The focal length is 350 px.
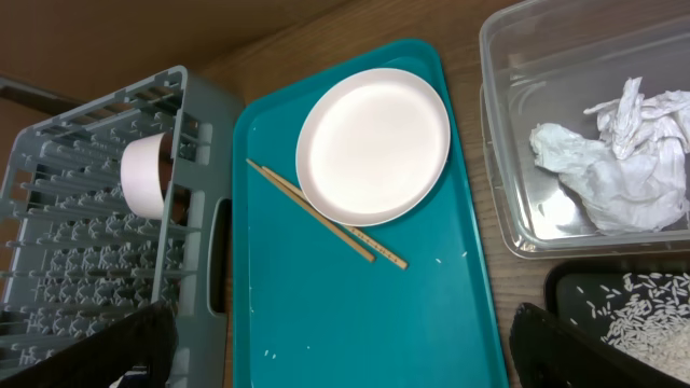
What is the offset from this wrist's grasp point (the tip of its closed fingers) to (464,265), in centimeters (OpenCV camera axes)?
(11.8, 3.6, 24.1)

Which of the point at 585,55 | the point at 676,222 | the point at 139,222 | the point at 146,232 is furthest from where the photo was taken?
the point at 139,222

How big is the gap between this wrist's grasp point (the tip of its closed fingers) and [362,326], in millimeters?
295

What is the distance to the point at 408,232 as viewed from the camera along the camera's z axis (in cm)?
37.0

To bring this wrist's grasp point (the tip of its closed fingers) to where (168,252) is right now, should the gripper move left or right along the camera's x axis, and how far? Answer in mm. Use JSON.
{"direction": "left", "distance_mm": 202}

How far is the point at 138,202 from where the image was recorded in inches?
16.38

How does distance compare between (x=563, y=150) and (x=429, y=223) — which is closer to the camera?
(x=563, y=150)

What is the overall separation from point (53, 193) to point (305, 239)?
56.6 centimetres

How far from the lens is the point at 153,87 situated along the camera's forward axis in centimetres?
51.1

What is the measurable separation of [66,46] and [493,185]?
733 mm

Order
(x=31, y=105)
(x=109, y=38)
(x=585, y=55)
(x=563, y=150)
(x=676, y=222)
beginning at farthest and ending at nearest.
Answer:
1. (x=31, y=105)
2. (x=109, y=38)
3. (x=585, y=55)
4. (x=563, y=150)
5. (x=676, y=222)

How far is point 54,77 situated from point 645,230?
0.973 metres

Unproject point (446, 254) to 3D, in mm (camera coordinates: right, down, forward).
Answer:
(104, 62, 345)

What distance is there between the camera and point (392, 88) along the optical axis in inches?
16.12

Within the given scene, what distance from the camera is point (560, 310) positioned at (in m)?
0.292

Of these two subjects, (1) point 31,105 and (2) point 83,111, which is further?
(1) point 31,105

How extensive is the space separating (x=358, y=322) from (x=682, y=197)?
0.293 meters

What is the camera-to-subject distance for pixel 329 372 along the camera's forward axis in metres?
0.374

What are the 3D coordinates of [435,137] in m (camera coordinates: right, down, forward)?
(0.100, -0.059, 0.375)

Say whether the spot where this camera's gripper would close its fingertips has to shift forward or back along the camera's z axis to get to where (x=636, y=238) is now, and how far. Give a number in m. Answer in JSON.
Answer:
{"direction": "forward", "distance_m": 0.124}

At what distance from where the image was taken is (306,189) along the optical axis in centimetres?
42.1

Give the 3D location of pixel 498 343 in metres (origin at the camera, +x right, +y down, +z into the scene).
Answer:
(0.134, 0.129, 0.297)

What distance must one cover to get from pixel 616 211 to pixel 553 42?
0.178 metres

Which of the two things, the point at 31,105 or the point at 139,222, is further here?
the point at 31,105

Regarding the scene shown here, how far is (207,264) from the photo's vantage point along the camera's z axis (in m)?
0.445

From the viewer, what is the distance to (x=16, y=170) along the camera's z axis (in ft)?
2.170

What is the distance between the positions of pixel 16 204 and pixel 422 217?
756 millimetres
